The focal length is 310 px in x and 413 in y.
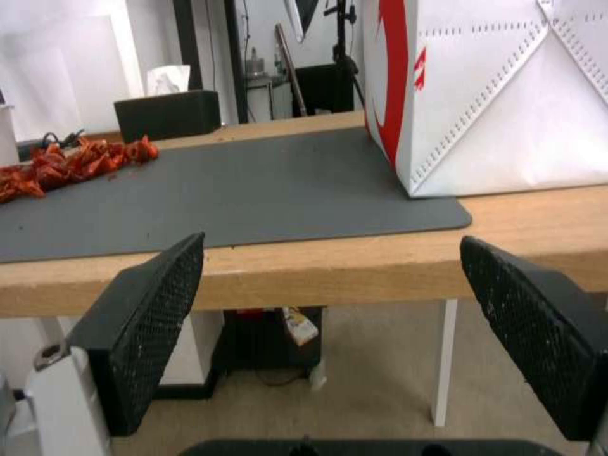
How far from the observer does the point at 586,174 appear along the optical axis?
24.7 cm

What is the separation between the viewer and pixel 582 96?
0.23m

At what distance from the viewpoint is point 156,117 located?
738mm

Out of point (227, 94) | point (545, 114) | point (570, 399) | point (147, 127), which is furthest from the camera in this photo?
point (227, 94)

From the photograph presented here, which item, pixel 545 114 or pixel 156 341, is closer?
pixel 156 341

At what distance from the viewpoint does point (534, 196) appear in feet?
0.80

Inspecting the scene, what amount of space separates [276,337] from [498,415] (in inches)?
31.71

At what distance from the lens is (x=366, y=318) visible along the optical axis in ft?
4.65

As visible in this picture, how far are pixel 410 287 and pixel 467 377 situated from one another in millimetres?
1131

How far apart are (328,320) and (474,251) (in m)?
1.35

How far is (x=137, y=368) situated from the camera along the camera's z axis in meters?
0.07

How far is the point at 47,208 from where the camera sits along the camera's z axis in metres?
0.36

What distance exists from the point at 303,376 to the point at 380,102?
1011 mm

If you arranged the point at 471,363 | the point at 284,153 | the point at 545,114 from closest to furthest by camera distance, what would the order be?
1. the point at 545,114
2. the point at 284,153
3. the point at 471,363

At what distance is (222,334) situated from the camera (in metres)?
1.30

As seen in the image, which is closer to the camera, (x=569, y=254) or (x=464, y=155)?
(x=569, y=254)

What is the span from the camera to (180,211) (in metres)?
0.30

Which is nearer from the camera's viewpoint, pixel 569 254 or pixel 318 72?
pixel 569 254

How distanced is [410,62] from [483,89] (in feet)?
0.19

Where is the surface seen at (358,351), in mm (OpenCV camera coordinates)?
(215, 375, 1264)

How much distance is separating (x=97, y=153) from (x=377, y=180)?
0.47 meters

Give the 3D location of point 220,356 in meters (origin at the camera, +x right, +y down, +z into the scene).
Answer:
(-0.334, 0.376, 1.209)

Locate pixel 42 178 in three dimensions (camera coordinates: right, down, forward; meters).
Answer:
(-0.367, -0.053, 0.425)
